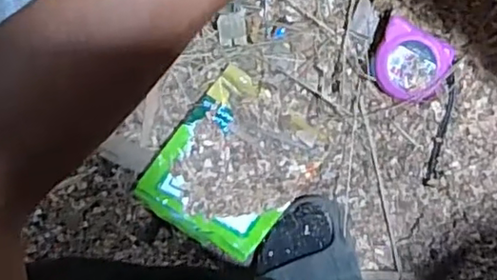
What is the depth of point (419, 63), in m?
0.600
